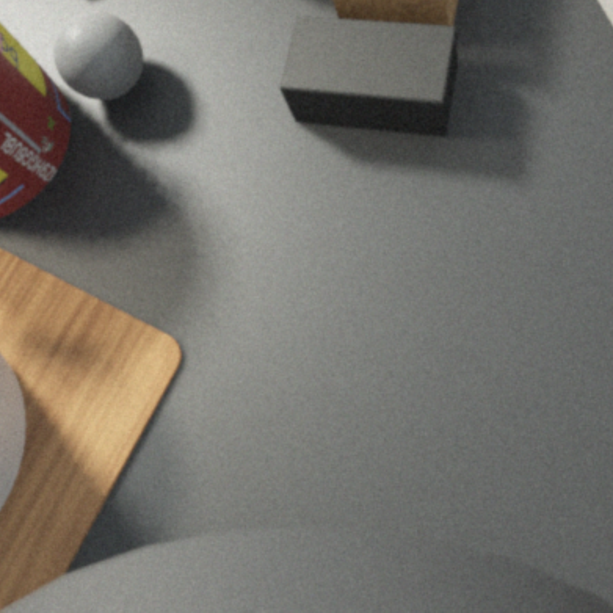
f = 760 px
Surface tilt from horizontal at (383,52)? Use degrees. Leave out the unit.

0

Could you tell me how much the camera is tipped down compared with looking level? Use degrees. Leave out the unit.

72

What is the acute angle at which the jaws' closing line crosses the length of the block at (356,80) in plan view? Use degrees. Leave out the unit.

9

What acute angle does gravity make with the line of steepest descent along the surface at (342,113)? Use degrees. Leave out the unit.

0

